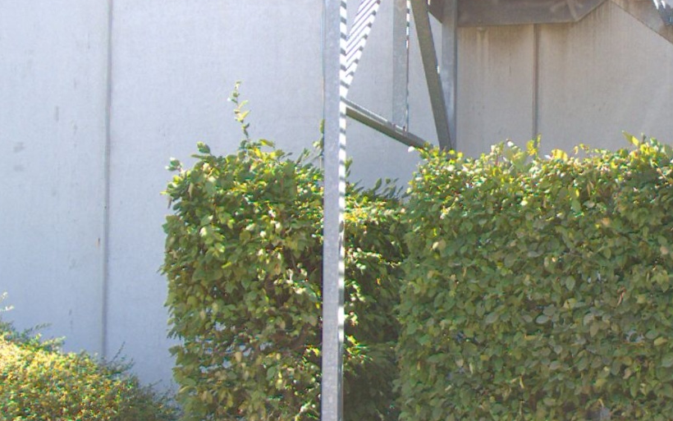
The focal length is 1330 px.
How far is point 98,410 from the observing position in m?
6.96

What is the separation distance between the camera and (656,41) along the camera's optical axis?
7861 millimetres

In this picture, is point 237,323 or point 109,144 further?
point 109,144

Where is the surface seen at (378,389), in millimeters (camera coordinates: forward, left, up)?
(6926, -216, -891)

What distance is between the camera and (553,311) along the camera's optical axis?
561 cm

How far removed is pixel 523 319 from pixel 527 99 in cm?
268

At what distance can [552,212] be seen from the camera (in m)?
5.69

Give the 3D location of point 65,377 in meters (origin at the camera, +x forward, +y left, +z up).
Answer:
(6.81, 1.34, -0.80)

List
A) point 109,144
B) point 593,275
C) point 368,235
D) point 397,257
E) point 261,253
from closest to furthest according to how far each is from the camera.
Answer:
point 593,275, point 261,253, point 368,235, point 397,257, point 109,144

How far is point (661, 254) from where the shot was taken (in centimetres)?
547

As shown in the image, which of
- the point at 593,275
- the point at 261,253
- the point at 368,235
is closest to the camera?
the point at 593,275

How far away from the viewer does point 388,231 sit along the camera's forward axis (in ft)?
23.1

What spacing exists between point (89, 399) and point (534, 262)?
2.46 m

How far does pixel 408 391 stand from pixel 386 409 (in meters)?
0.16

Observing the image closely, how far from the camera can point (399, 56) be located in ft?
27.6

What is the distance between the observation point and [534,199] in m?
5.70

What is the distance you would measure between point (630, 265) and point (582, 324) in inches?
12.7

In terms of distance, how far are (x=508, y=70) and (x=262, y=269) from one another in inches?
104

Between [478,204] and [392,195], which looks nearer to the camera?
[478,204]

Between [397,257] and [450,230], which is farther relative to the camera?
[397,257]

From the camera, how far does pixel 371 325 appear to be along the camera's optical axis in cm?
675

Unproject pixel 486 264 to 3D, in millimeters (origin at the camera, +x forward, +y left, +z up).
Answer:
(5761, -651, -222)

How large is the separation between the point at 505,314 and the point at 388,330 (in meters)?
1.35
